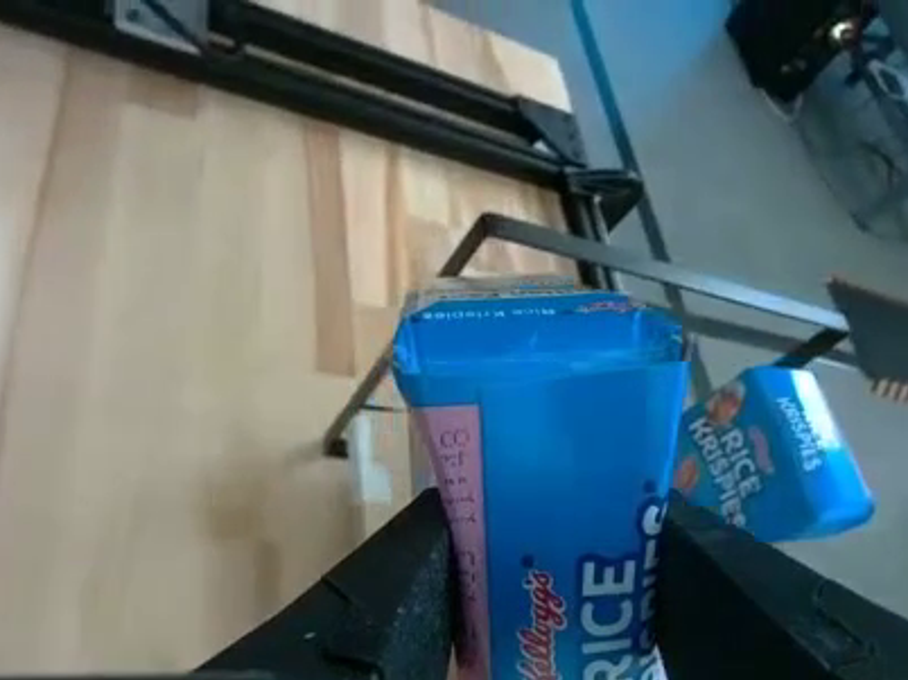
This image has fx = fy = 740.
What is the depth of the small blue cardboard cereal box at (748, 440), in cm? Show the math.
Physical size ≈ 7.2 cm
Edge pixels: (723, 387), (795, 538)
Size in pixels = √((795 - 723)² + (538 - 387)²) = 167 px
Depth = focal length × physical size / size in pixels = 740 × 7.2 / 167 = 31.9 cm
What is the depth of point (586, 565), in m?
0.096
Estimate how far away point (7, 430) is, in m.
0.313
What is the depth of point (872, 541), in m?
2.021
